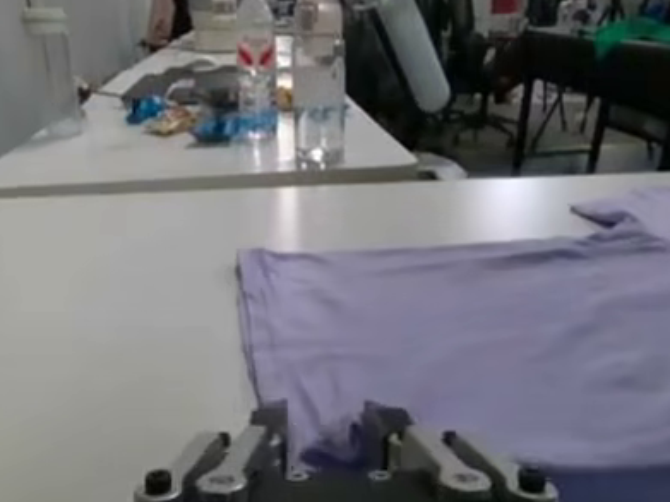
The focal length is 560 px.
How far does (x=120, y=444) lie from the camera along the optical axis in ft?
0.970

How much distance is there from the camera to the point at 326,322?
1.282 ft

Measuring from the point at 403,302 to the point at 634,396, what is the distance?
15.9 cm

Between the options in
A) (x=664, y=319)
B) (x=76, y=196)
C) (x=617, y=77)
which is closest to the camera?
(x=664, y=319)

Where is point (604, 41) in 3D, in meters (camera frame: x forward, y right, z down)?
(2.383, 1.082, -0.840)

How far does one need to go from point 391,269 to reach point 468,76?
135.24 inches

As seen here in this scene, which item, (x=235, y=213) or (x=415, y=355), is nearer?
(x=415, y=355)

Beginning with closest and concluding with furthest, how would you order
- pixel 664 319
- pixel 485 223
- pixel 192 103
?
pixel 664 319, pixel 485 223, pixel 192 103

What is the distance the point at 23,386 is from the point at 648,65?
7.890 ft

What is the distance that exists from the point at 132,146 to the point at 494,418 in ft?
2.355

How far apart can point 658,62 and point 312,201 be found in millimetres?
2016

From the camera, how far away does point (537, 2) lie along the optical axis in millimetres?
5116

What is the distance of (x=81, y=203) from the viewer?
62.0 centimetres

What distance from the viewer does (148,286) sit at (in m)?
0.450

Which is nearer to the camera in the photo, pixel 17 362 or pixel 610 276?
pixel 17 362

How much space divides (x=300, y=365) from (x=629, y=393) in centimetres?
18.5

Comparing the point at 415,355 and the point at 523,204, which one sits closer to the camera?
the point at 415,355

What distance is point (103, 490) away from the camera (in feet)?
0.882

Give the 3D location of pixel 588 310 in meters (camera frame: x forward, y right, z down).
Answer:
(0.399, 0.175, 0.042)

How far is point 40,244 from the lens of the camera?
0.522 meters

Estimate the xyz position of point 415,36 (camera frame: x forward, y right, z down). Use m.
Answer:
(2.121, 0.290, -0.780)

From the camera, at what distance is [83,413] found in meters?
0.315

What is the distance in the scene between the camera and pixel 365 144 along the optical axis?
32.30 inches
